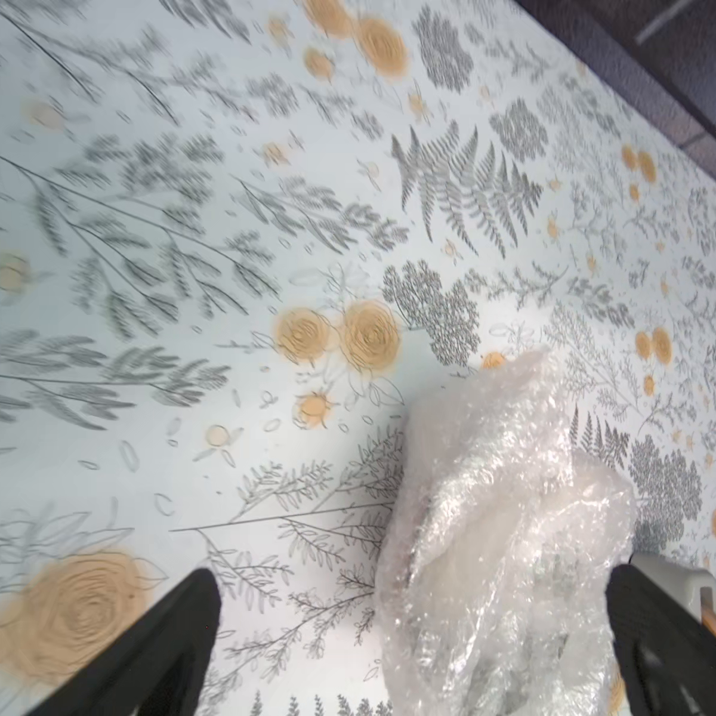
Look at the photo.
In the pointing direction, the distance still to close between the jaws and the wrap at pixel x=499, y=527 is 6.9 cm.
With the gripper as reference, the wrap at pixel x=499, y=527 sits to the right.
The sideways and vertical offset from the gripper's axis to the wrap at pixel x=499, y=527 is 4.1 cm right and 6.1 cm down.
